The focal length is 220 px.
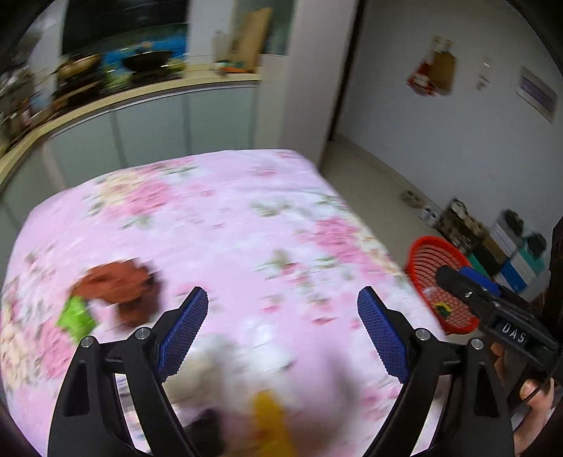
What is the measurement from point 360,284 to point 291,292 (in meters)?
0.087

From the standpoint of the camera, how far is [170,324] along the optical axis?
0.244 feet

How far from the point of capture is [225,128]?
1.058 meters

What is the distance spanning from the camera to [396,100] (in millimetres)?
1546

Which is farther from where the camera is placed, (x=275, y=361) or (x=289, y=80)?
(x=289, y=80)

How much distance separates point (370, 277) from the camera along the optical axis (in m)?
0.256

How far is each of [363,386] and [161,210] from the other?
33.9 cm

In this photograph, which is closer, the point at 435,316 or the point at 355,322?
the point at 355,322

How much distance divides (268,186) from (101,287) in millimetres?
285

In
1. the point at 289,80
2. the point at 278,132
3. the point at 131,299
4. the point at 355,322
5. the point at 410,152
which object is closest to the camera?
the point at 131,299

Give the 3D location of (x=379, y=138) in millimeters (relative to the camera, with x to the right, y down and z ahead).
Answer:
(1012, -972, 1901)

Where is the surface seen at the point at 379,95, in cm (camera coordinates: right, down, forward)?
(97.6, -136.4, 165.7)

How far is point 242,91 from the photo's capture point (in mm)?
939

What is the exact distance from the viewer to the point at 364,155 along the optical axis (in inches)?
84.27

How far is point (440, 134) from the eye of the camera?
134.4 cm

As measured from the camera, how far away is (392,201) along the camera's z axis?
1.653 m

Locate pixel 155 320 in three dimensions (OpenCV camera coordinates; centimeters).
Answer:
(-12.9, 9.0, 18.4)

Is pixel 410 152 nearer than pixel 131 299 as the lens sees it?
No

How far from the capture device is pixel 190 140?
3.250ft

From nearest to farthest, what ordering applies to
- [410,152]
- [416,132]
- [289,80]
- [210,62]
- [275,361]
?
[275,361]
[289,80]
[210,62]
[416,132]
[410,152]

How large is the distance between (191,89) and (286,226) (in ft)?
3.097

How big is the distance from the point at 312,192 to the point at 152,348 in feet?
1.101

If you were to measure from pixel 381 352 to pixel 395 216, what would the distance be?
167.2 centimetres
